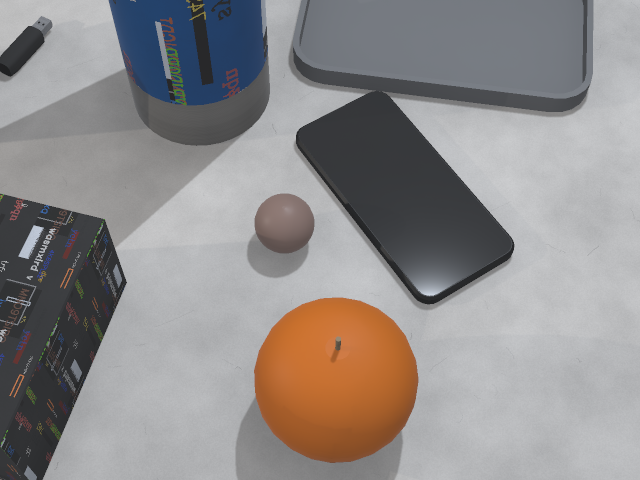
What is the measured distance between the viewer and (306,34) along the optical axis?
642mm

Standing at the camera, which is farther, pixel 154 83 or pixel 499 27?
pixel 499 27

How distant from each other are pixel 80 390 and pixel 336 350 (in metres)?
0.15

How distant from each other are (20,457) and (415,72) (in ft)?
1.12

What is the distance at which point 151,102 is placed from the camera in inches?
22.59

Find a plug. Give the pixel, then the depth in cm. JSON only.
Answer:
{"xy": [24, 46], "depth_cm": 62.2}

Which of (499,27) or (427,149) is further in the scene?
(499,27)

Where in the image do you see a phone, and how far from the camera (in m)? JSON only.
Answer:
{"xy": [404, 197], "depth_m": 0.570}

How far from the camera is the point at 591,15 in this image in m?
0.64

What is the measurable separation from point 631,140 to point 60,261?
0.36m

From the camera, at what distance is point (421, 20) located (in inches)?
25.56

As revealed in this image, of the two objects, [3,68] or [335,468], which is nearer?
[335,468]

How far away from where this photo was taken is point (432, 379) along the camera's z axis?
521 millimetres

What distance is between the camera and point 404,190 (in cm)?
57.3

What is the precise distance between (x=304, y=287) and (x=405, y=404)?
11.6 centimetres

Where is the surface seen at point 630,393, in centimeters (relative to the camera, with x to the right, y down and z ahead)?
(16.7, 8.3, 51.8)

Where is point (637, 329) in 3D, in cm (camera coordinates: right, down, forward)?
(17.8, 5.0, 53.7)

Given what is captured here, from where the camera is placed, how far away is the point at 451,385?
20.44 inches

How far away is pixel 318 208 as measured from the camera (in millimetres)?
576
